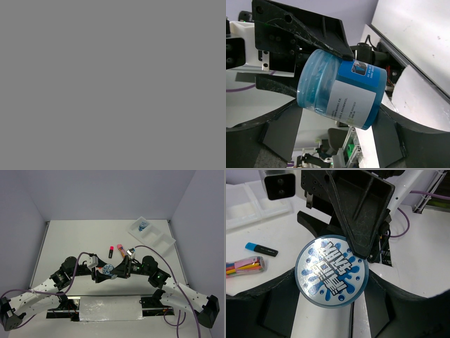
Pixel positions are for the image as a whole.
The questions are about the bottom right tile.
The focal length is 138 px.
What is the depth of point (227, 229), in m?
0.47
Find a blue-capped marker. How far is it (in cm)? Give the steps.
Position in the image: (261, 249)
Edge pixels: (245, 245), (277, 254)
Size in pixels = √((277 − 245)² + (254 − 245)²) = 33 px
Real size ≈ 11.0 cm
Distance = focal length × real size / size in pixels = 138 × 11.0 / 33 = 46.0 cm
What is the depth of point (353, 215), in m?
0.13
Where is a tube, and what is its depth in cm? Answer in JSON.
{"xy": [245, 268], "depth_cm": 38.0}
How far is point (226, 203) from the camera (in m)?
0.56
